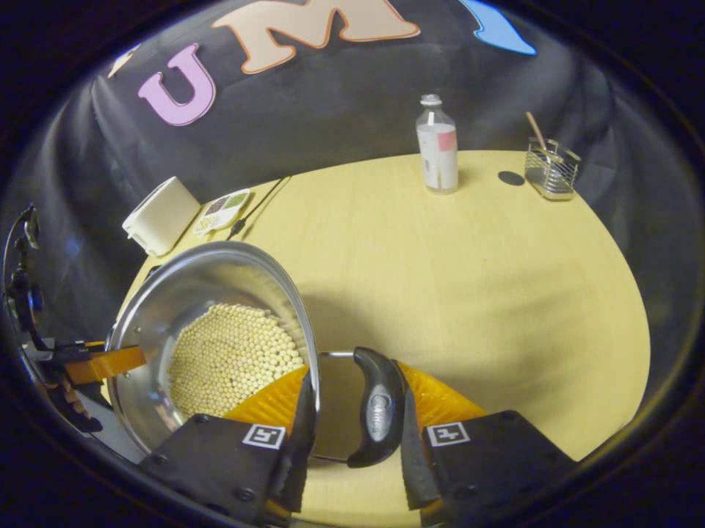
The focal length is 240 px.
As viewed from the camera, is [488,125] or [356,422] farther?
[488,125]

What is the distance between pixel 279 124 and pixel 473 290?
547 mm

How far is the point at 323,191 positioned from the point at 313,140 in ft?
0.52

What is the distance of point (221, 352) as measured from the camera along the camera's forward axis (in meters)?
0.19

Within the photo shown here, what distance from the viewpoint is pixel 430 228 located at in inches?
13.25

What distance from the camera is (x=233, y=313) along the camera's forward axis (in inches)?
8.42

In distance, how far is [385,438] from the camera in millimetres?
77

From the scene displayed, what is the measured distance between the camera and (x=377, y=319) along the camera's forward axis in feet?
0.88

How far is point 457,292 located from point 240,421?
10.26 inches

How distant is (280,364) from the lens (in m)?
0.17

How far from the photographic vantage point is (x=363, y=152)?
20.04 inches

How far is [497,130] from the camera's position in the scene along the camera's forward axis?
0.40 metres

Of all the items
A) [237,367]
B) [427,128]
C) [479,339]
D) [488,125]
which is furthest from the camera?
[488,125]

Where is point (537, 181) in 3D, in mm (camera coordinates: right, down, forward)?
(346, -180, 312)

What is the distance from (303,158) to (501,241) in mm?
490

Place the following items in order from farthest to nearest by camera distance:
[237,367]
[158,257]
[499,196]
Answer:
[158,257] → [499,196] → [237,367]

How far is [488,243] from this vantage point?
0.29m

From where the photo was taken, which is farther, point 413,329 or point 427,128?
point 427,128

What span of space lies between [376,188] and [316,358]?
0.40 m

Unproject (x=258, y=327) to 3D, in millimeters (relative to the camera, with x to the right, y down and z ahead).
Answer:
(-88, 67, 199)

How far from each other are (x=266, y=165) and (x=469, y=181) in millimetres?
490

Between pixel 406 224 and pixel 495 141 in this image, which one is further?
pixel 495 141

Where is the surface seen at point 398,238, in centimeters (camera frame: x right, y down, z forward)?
(6.8, -4.3, 34.0)
